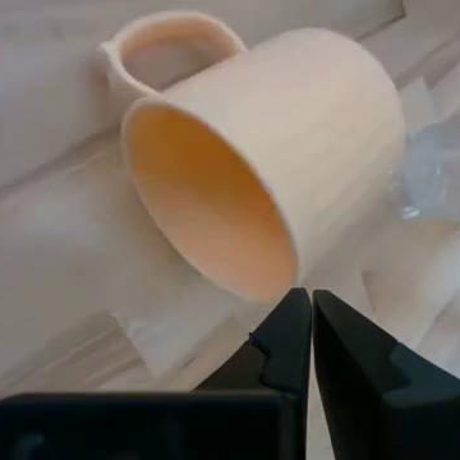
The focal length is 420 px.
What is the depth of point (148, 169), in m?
0.168
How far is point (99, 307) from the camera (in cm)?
16.7
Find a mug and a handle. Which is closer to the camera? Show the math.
Mug: at (262, 146), depth ≈ 11.6 cm
Handle: at (169, 24), depth ≈ 17.8 cm
Comparison: 11.6 < 17.8
Closer: mug
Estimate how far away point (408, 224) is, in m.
0.310
